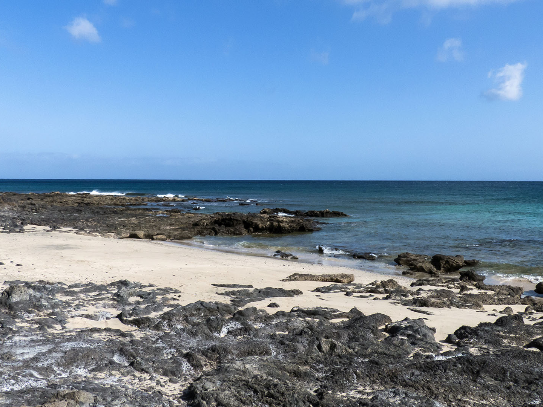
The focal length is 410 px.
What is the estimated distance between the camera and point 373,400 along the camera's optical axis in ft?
13.6

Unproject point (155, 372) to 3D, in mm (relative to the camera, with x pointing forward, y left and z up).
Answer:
(4539, 1303, -1901)

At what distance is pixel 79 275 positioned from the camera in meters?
9.15

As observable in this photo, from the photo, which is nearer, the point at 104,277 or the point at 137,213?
the point at 104,277

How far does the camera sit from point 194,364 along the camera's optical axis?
4752mm

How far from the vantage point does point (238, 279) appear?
990cm

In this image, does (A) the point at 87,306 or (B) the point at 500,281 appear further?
(B) the point at 500,281

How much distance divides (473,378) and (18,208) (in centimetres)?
2900

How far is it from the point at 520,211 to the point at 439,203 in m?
12.0

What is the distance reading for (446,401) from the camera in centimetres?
419

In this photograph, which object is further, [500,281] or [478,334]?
[500,281]

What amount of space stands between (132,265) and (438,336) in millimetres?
7829

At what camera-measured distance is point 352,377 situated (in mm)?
4604

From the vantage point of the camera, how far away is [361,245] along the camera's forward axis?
19.1 metres

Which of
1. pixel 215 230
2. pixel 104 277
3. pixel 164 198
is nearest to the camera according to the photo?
pixel 104 277

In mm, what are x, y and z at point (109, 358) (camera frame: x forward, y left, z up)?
(4763, 1927, -1837)

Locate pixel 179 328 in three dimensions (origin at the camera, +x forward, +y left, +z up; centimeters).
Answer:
(590, 135, -183)

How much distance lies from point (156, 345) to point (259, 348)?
4.38 ft

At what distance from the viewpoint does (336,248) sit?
60.4 feet

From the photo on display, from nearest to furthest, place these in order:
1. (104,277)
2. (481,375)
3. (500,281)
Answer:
(481,375) → (104,277) → (500,281)

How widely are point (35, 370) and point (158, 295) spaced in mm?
3497

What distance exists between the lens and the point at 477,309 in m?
8.14

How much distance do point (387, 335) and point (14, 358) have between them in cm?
488
